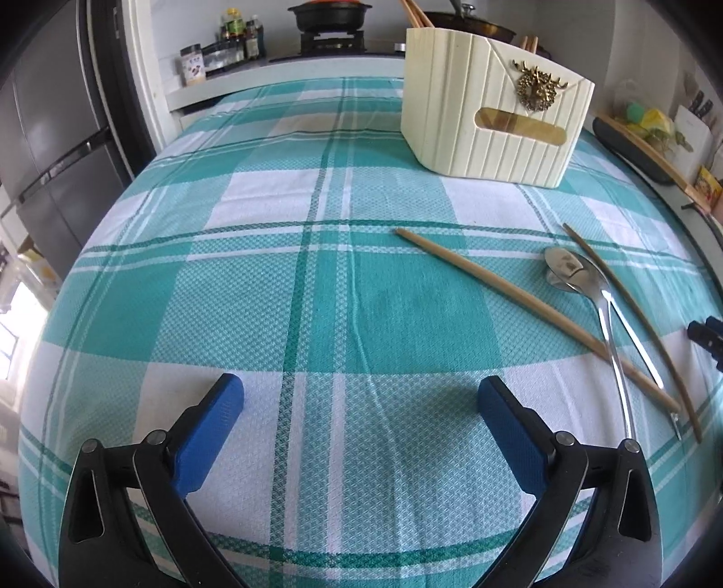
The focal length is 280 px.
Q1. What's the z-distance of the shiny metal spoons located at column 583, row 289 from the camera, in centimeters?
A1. 12.5

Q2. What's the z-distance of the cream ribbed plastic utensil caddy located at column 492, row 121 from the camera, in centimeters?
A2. 16.6

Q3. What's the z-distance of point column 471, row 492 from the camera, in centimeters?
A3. 8.3

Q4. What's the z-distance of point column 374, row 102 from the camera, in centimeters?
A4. 35.0

